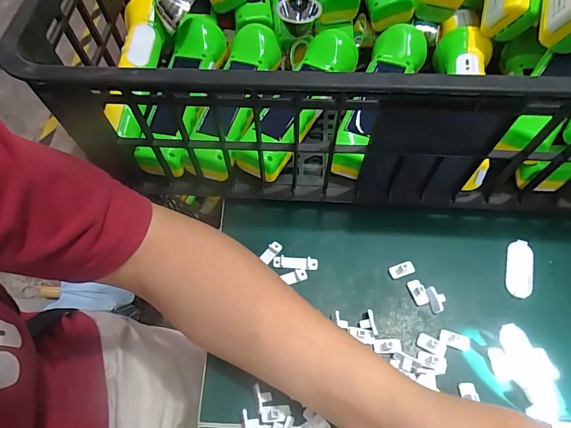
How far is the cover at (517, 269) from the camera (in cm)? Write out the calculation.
Endpoints: (520, 239), (518, 299)
True size ~ 4.9 cm
Size in pixels = sqrt((520 - 518)**2 + (299 - 239)**2) = 60 px
Focal length ~ 370 px
Depth = focal length * true size / size in pixels = 370 * 4.9 / 60 = 30.2 cm
